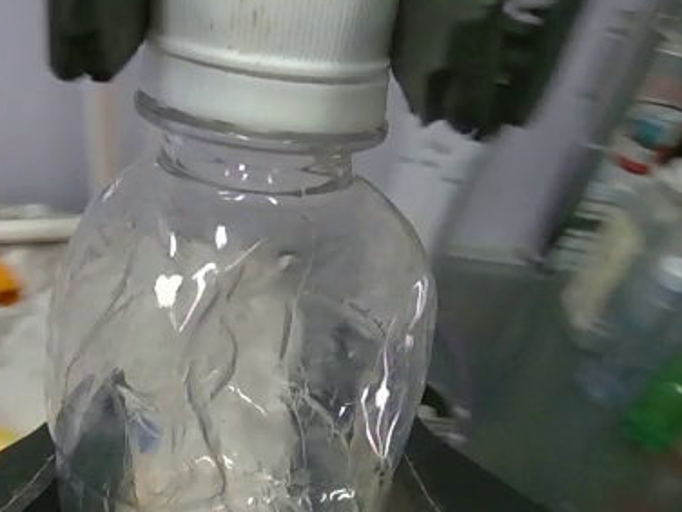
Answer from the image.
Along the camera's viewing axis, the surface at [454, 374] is 781 mm out.
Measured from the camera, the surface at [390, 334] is 95 mm away.
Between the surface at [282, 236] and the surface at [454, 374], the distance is 719 mm.
